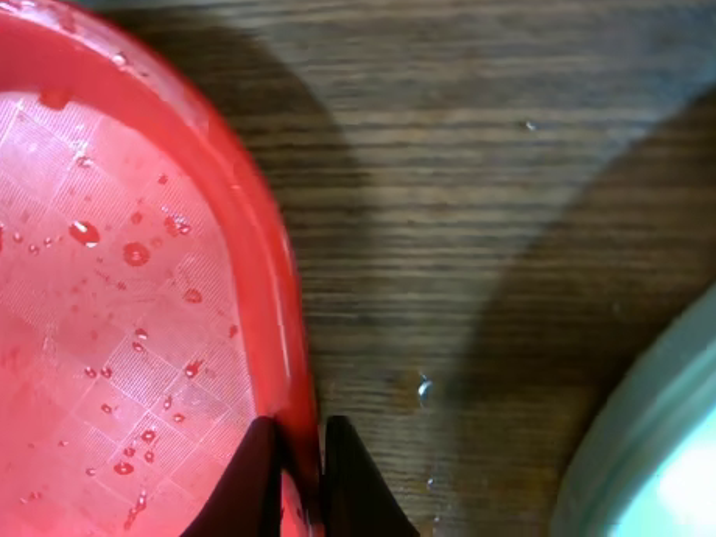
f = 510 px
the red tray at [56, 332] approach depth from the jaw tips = 1.2cm.
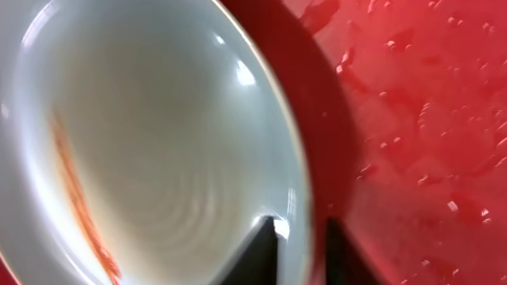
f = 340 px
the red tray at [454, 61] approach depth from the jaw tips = 2.5cm.
